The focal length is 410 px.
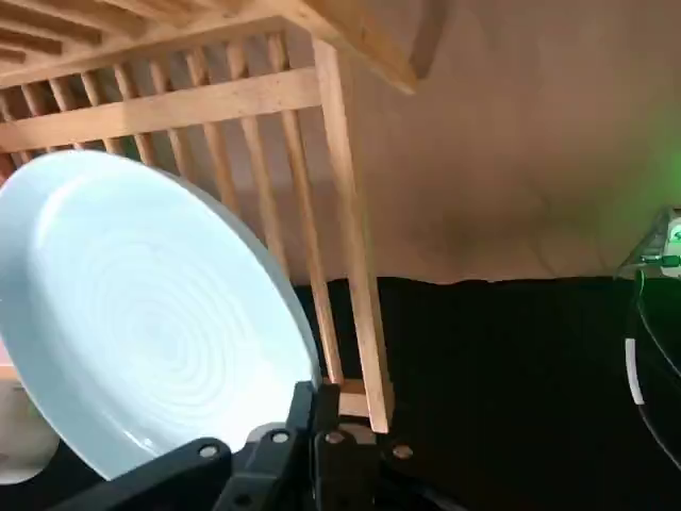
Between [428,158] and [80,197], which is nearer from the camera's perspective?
[80,197]

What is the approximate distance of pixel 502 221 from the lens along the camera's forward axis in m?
0.535

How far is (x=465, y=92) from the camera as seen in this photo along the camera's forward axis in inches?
14.01

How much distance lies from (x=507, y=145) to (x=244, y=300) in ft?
1.134

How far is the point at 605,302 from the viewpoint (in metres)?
0.591

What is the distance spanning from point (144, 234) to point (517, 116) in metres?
0.340

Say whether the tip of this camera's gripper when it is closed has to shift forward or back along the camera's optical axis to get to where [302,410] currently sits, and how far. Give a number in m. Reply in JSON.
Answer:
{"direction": "back", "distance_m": 0.030}

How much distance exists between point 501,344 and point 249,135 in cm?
54.3

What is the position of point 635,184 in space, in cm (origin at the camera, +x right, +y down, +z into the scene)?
(31.7, -7.8, 44.0)

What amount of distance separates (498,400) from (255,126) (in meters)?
0.539

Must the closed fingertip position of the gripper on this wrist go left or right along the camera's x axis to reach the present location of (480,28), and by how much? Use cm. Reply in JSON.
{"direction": "right", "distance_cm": 11.1}

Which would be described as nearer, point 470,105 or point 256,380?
point 256,380

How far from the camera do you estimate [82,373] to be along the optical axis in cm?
21.4

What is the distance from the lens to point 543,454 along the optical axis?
52.7cm

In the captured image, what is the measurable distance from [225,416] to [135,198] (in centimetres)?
10.7

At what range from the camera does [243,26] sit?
16.2cm

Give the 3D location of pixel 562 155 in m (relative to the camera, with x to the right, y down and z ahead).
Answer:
(0.222, -0.102, 0.413)

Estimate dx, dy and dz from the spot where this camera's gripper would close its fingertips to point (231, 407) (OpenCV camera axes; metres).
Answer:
(-0.042, 0.015, 0.034)

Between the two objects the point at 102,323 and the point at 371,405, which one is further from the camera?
the point at 371,405

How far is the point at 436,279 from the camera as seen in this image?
28.35 inches

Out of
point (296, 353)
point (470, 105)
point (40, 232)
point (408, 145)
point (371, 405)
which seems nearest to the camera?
point (296, 353)

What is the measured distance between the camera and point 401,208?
53.2 centimetres

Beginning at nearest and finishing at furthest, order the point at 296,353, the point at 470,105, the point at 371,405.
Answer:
the point at 296,353 < the point at 371,405 < the point at 470,105

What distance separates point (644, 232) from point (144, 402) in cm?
58.4

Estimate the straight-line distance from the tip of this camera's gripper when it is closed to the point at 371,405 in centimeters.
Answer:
8.8

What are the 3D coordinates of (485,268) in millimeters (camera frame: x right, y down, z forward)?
(232, 19, 664)

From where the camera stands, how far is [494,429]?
22.35 inches
